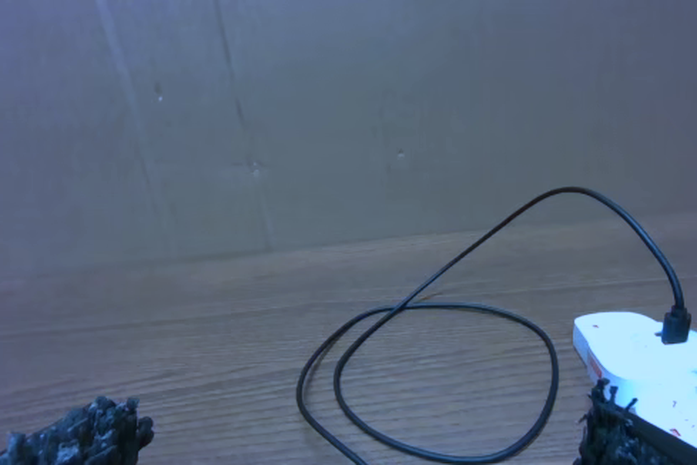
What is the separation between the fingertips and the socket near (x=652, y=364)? 0.253m
